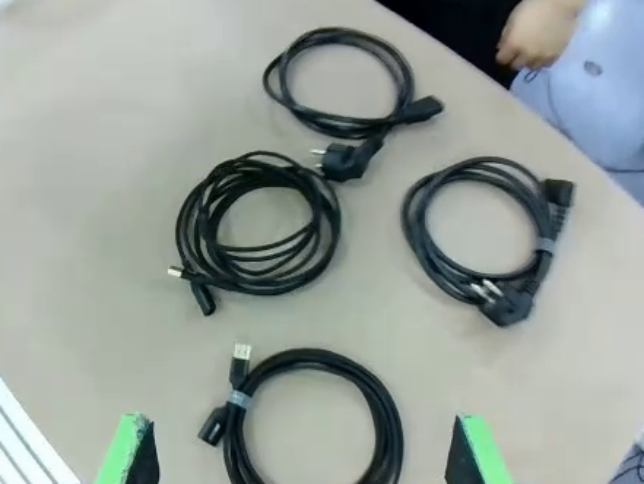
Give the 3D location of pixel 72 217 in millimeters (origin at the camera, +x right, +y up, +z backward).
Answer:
(-254, 29, -499)

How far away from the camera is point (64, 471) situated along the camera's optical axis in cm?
53.1

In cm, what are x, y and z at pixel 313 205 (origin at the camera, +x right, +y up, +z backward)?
(-0.8, 3.4, -48.9)

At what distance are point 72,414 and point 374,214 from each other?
0.341m

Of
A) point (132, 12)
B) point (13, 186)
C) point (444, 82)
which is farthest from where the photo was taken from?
point (132, 12)

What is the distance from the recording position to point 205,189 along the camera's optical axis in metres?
0.505

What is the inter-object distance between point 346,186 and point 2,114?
0.425 metres

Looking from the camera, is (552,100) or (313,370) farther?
(552,100)

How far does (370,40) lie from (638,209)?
0.361m

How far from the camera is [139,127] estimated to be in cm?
54.1

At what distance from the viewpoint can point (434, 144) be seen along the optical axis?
1.779ft

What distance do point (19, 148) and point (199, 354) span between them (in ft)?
1.073

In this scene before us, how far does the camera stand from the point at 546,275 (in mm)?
471

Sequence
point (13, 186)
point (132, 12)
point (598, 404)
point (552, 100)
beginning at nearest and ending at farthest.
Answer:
point (598, 404), point (13, 186), point (132, 12), point (552, 100)

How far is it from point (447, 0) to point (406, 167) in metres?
0.343

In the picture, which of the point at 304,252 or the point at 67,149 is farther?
the point at 67,149

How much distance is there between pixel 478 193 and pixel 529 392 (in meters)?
0.202

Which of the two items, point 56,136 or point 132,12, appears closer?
point 56,136

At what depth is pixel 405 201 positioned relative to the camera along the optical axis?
509mm

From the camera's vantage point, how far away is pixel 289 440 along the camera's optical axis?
16.66 inches

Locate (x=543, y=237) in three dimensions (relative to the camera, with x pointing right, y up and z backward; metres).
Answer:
(0.217, 0.007, -0.487)

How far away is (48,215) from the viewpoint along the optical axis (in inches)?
19.65

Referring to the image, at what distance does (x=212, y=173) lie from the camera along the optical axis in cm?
50.4
